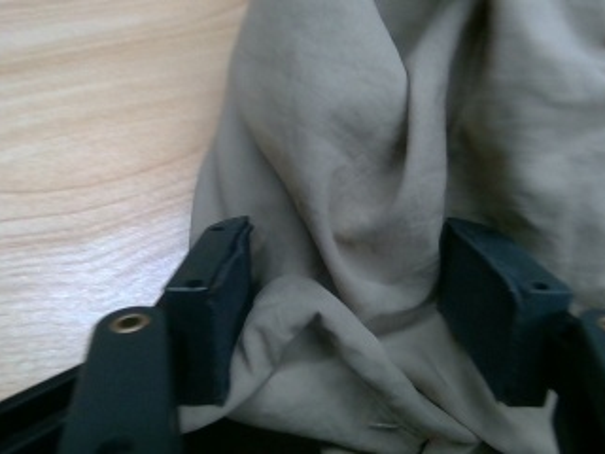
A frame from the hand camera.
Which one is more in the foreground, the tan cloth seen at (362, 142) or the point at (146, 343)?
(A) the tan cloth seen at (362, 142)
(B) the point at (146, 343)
B
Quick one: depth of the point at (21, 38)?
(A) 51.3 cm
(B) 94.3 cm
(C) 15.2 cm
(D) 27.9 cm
C
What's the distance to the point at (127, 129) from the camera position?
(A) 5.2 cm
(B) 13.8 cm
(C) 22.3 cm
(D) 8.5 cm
B
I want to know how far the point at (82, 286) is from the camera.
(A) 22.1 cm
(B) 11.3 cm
B
